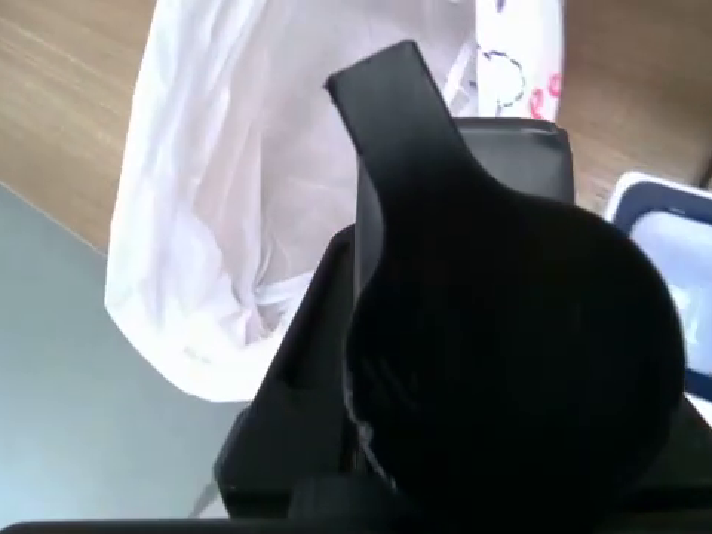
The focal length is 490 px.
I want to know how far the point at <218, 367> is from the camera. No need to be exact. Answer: about 30 cm
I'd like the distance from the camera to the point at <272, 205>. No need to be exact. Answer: about 35 cm
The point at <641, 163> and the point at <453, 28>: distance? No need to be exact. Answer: about 15 cm
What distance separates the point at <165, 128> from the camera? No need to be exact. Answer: about 29 cm
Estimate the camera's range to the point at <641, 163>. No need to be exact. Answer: about 28 cm
